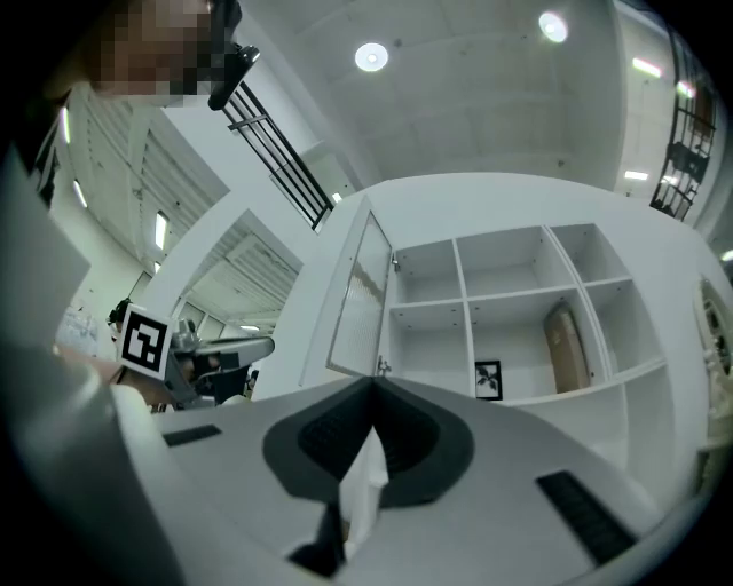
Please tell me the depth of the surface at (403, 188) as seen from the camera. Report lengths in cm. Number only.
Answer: 176.0
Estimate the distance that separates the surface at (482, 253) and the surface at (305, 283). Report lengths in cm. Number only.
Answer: 138.2
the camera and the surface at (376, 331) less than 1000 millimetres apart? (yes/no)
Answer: yes
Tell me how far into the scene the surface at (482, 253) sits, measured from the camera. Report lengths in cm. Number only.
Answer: 72.0
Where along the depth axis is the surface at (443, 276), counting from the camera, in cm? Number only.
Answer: 88.5
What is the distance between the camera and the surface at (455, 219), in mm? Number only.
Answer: 1120
